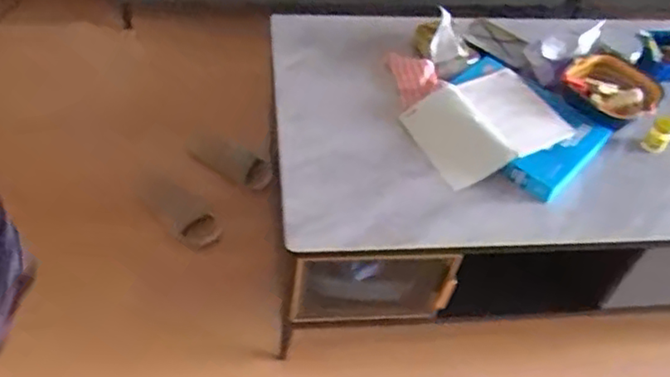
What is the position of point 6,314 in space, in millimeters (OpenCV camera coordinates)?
(-173, 66, 338)

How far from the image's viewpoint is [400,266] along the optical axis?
4.108ft

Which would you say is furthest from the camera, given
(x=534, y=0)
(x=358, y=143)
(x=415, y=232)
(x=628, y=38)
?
(x=534, y=0)

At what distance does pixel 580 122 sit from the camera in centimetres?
126.6

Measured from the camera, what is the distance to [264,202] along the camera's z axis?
5.282ft

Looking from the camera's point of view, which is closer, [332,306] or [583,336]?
[332,306]

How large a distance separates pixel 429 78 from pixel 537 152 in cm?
26.1

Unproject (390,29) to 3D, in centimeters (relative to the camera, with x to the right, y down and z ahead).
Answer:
(12.0, -34.0, 137.8)

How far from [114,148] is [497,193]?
1.155 meters

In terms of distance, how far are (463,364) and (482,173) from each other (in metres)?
0.483

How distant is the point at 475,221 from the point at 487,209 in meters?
0.039

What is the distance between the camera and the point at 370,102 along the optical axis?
50.80 inches

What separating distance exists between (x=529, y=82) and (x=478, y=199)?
13.53 inches

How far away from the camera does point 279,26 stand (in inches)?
53.58

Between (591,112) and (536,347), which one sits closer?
(591,112)

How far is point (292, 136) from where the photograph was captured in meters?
1.198

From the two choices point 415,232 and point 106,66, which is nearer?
point 415,232

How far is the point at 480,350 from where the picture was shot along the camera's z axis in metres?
1.430

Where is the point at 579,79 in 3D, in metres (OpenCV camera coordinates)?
(0.483, -0.216, 1.275)

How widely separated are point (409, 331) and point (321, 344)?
0.673ft

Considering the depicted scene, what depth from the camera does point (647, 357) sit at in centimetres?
145.2

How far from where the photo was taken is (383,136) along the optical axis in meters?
1.223

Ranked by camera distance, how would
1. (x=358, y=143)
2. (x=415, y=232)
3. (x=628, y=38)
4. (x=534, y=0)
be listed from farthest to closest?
(x=534, y=0)
(x=628, y=38)
(x=358, y=143)
(x=415, y=232)
